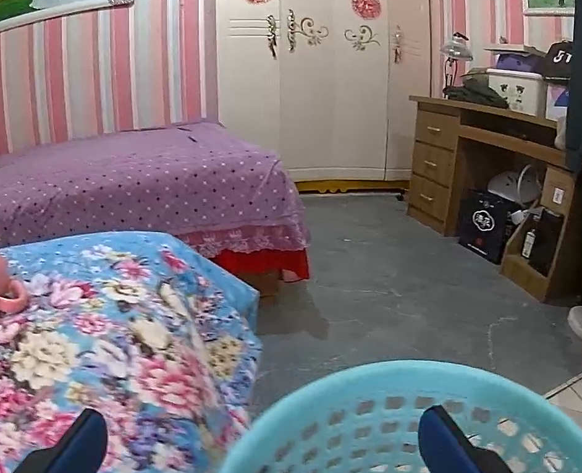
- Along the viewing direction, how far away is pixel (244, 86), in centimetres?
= 225.1
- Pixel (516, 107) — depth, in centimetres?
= 168.7
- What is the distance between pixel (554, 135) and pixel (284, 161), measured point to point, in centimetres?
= 167.0
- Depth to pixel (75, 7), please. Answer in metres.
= 2.151
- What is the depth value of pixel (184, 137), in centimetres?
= 156.9
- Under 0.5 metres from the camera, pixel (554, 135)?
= No
